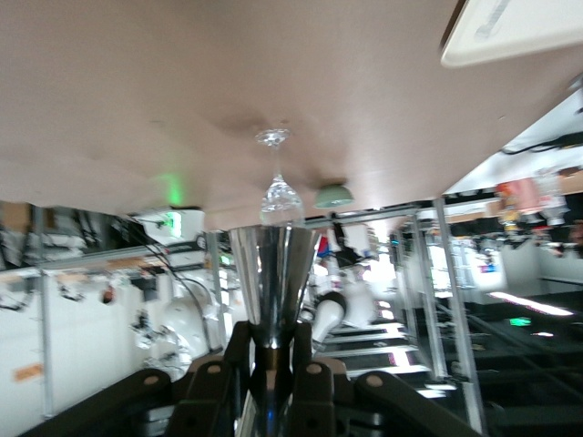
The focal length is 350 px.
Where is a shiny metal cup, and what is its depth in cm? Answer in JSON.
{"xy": [274, 255], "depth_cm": 14.0}
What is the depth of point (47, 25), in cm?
31.0
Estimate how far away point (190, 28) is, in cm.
33.8
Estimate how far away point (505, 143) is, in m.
0.913
